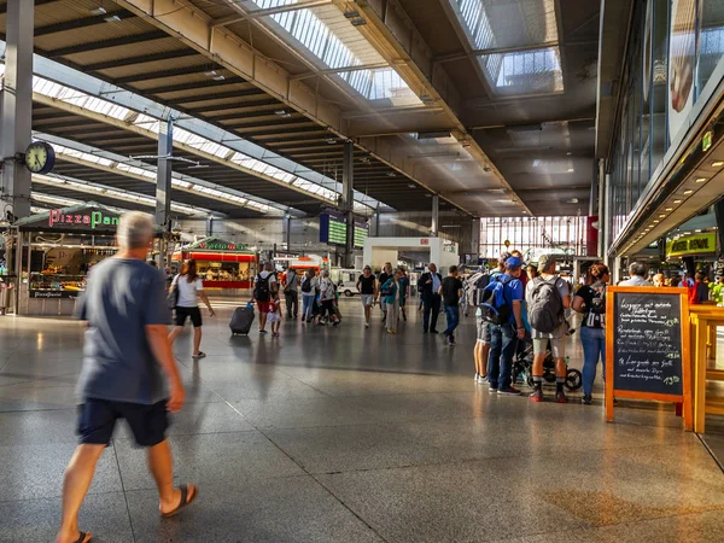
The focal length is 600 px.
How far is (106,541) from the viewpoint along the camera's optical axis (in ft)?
9.91

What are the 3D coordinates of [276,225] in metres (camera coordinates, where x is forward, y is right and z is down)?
(66.19, -9.33, -5.10)

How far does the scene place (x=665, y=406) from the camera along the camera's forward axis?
652 centimetres

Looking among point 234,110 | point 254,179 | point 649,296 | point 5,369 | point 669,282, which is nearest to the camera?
point 649,296

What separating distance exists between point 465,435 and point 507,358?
211 cm

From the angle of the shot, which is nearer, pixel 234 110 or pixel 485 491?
pixel 485 491

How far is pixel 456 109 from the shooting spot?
77.8ft

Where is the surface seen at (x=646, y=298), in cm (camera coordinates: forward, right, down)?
(584, 275, 26)

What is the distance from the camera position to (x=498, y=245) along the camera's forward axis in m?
69.8

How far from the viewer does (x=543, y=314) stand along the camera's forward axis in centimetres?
655

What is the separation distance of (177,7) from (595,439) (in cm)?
1606

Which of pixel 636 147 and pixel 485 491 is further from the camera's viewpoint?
pixel 636 147

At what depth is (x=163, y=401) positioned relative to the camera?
10.3 ft

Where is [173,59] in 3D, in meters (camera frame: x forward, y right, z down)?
(20.03, -6.27, -7.03)

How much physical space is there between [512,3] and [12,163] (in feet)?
45.1

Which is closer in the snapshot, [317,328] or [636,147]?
[636,147]

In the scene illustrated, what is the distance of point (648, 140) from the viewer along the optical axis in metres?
8.26

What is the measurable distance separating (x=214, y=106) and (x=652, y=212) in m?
20.0

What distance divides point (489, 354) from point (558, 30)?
13079 millimetres

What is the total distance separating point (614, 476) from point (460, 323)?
14576 mm

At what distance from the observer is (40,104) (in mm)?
25688

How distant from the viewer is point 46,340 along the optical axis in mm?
10984

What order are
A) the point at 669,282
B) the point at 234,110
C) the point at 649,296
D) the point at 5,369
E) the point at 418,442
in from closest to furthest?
the point at 418,442, the point at 649,296, the point at 5,369, the point at 669,282, the point at 234,110
